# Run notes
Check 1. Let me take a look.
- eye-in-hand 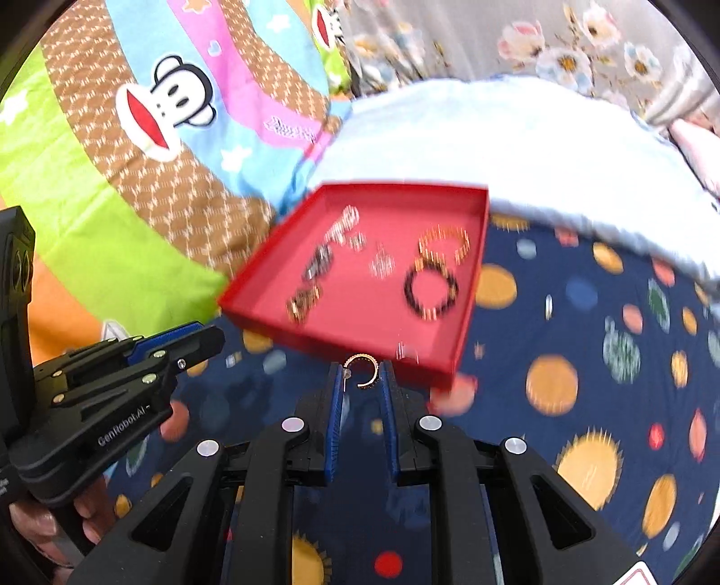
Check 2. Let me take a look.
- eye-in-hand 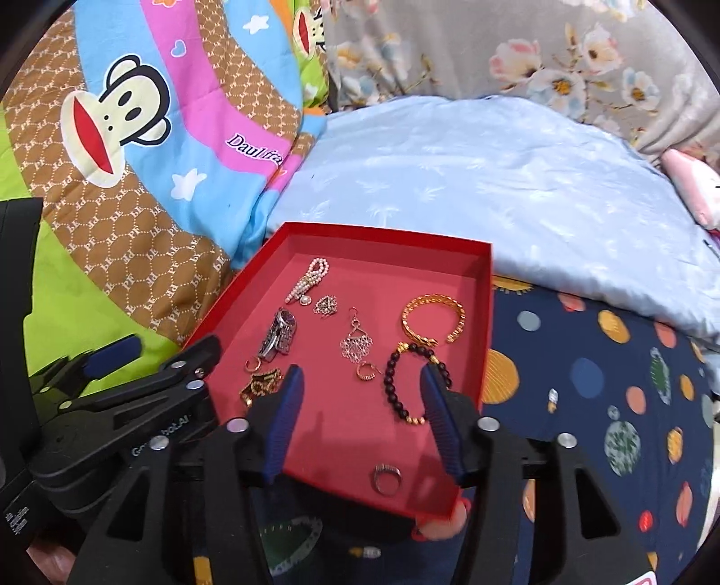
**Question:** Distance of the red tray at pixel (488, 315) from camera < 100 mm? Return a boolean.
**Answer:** False

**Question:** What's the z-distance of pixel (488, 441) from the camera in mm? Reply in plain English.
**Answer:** 65 mm.

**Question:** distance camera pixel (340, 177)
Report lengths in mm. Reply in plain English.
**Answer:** That's 398 mm.

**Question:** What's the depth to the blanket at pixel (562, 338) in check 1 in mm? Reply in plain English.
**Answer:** About 204 mm from the camera.

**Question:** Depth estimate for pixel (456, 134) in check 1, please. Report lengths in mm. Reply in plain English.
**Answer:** I'd estimate 437 mm.

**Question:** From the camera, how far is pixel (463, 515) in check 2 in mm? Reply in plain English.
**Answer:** About 141 mm from the camera.

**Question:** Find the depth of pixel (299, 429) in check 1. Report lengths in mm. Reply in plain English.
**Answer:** It's roughly 76 mm from the lens.

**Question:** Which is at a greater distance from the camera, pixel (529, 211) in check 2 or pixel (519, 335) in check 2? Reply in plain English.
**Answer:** Pixel (529, 211) in check 2 is more distant.

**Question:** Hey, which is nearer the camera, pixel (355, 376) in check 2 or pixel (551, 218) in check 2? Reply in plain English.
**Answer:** It looks like pixel (355, 376) in check 2 is nearer.

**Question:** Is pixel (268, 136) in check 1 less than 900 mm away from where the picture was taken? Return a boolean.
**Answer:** True

